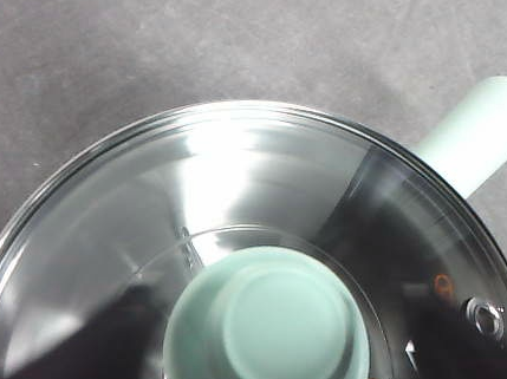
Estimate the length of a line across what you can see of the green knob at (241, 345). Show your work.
Physical size ~ 4.4 cm
Edge pixels: (163, 345), (369, 345)
Size in pixels = 369 - 163 = 206 px
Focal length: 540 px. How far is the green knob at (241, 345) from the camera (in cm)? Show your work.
Depth = focal length * physical size / size in pixels = 540 * 4.4 / 206 = 11.5 cm
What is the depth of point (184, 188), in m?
0.17
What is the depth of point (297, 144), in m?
0.17
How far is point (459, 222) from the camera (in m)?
0.17
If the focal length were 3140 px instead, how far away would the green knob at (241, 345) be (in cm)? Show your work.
Depth = focal length * physical size / size in pixels = 3140 * 4.4 / 206 = 67.1 cm
